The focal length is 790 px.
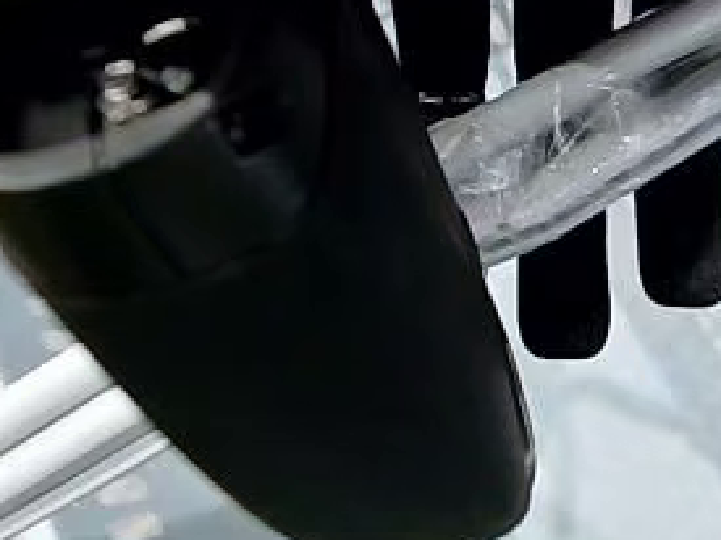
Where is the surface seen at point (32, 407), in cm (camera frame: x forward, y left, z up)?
(12.9, 4.7, -2.0)

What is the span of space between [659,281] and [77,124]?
99mm

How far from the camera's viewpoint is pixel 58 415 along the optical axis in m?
0.127

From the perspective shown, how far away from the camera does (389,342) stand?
66 millimetres

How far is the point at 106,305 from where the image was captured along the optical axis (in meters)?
0.059

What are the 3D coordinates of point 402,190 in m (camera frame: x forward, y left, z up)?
(0.064, -0.003, 0.006)

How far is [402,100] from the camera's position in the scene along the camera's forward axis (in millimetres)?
67

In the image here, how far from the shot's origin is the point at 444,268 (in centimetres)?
6.8

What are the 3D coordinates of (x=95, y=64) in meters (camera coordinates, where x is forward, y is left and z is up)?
(0.058, 0.018, 0.014)

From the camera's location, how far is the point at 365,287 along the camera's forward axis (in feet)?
0.205

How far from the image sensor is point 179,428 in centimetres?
6.9

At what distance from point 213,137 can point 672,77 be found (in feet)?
0.232

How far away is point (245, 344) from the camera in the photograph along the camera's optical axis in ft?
0.205

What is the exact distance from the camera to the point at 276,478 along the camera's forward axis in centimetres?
7.4
